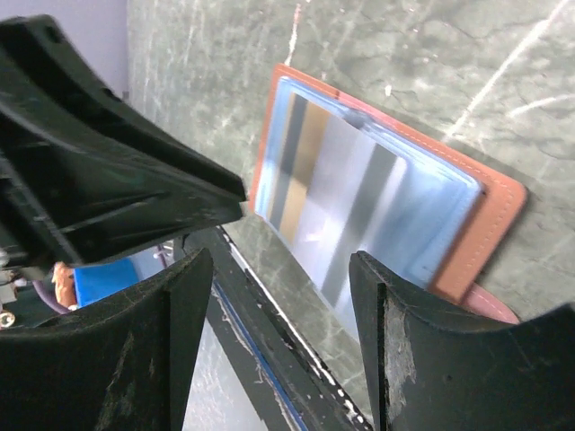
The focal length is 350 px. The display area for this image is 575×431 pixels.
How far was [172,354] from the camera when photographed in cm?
10.4

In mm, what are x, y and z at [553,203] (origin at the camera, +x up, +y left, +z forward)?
(3, -81, 109)

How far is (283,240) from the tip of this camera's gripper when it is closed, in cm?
7.7

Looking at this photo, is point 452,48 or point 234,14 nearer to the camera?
point 452,48

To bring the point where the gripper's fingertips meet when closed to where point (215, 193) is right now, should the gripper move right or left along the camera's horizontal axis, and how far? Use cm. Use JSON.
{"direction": "left", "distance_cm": 3.4}

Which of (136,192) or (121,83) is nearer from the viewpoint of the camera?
(136,192)

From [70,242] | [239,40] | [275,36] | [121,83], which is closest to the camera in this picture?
[70,242]

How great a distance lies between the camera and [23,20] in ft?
0.485

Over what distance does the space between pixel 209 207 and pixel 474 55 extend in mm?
127

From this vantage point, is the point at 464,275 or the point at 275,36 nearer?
the point at 464,275

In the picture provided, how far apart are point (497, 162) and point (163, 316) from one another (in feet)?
0.389

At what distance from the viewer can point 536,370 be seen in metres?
0.041

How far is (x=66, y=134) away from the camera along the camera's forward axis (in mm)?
136

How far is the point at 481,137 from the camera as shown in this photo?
125mm

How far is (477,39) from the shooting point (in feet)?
0.401

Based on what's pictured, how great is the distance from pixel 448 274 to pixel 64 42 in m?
0.196

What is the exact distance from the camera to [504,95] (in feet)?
0.384

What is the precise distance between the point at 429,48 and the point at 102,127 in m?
0.149

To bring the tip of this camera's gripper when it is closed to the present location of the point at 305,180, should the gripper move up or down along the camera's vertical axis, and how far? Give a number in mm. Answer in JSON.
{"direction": "up", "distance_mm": 35}

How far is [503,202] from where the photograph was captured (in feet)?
0.393

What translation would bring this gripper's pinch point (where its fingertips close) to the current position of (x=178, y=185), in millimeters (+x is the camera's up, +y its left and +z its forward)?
(30, 50, 13)

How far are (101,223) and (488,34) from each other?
0.585 feet

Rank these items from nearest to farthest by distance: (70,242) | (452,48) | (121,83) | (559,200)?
(559,200) < (452,48) < (70,242) < (121,83)

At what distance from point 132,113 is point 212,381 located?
33.4cm

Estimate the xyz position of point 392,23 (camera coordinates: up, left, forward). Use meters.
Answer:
(0.081, -0.042, 0.151)

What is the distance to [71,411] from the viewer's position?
0.200 feet

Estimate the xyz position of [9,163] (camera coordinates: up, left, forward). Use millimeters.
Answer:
(19, 109, 134)
